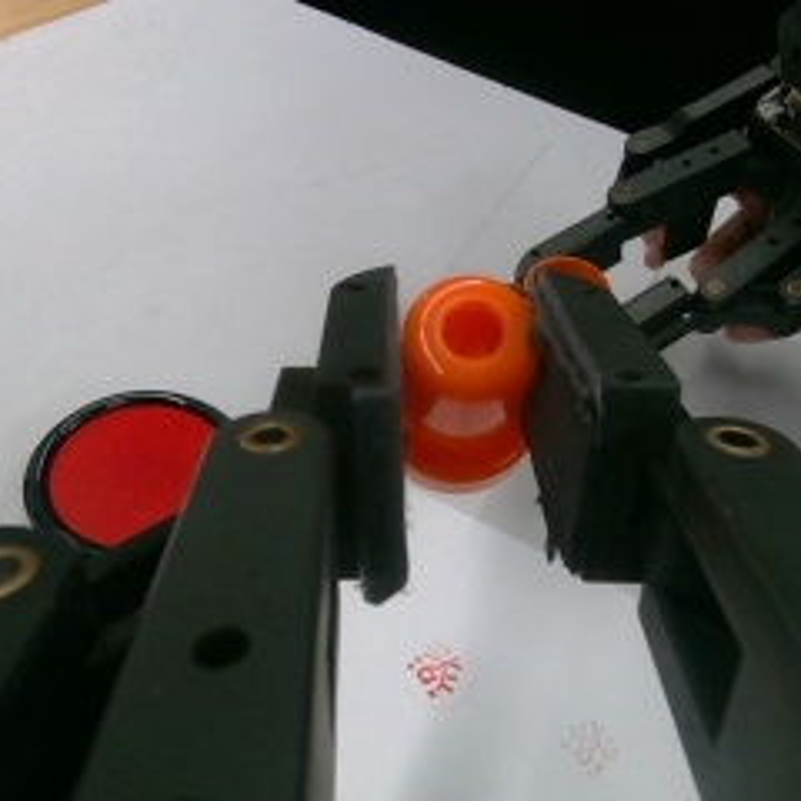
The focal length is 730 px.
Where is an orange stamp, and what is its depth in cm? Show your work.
Pixel: (468, 382)
Opposite edges: (468, 275), (468, 488)
Span in pixels = 488 - 275 = 213 px
Actual span ~ 3.1 cm
Distance = focal length * actual span / span in pixels = 730 * 3.1 / 213 = 10.6 cm
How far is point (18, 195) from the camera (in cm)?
32.2
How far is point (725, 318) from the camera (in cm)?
21.8
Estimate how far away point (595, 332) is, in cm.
8.7
